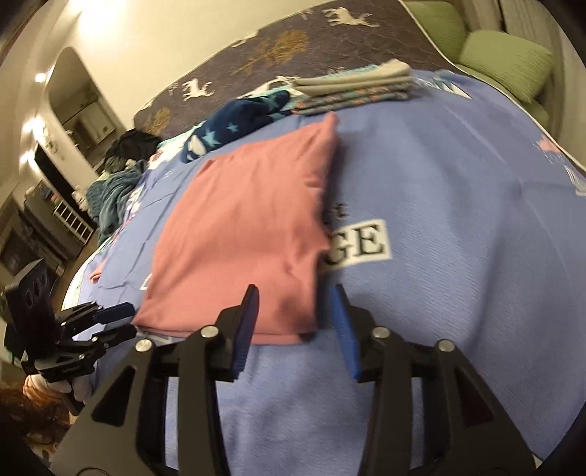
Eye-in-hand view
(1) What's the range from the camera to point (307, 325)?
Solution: 12.6 centimetres, roughly.
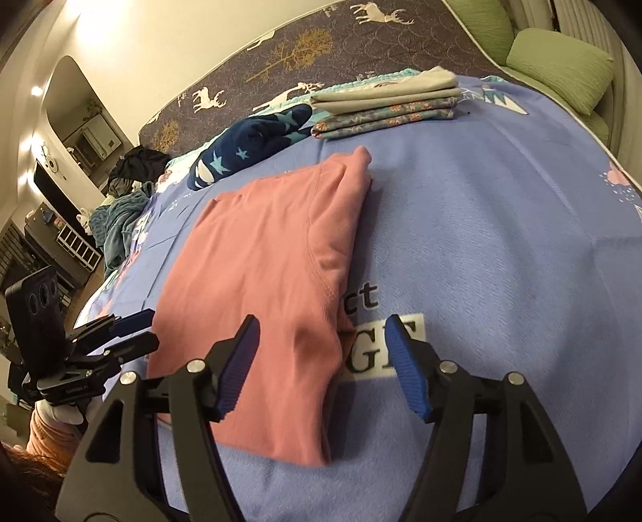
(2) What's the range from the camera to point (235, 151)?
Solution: 40.6 centimetres, roughly.
